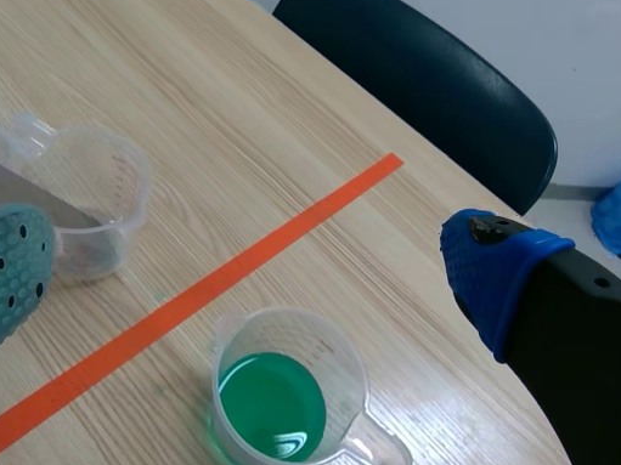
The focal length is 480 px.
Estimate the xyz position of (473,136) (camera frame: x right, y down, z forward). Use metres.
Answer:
(0.204, -0.121, 0.599)

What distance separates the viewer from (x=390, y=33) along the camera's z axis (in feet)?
2.047

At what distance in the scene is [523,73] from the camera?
1226 millimetres

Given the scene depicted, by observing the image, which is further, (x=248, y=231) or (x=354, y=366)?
(x=248, y=231)

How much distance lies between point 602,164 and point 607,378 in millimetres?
1850

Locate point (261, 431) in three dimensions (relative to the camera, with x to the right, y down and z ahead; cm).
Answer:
(-3.3, 13.3, 32.2)

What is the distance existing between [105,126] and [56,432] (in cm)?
28.2

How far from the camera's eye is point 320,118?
0.559 meters

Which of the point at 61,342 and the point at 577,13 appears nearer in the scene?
the point at 61,342

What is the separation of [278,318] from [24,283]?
213 mm

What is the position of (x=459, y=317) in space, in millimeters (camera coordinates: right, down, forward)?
(141, 80, 458)

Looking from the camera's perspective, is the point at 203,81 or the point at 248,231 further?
the point at 203,81

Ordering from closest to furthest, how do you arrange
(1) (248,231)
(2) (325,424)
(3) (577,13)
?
1. (2) (325,424)
2. (1) (248,231)
3. (3) (577,13)

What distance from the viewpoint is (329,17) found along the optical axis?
2.097 ft

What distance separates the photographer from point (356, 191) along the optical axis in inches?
20.07

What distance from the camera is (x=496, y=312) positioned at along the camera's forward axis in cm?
9.9

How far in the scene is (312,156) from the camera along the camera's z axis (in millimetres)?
520

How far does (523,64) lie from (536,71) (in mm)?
55

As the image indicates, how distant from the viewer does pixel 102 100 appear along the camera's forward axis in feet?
1.558

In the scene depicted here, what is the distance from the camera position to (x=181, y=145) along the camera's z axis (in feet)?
1.553

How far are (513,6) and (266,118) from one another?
2.684ft

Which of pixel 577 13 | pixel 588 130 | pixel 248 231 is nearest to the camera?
pixel 248 231

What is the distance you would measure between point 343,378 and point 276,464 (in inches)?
2.86
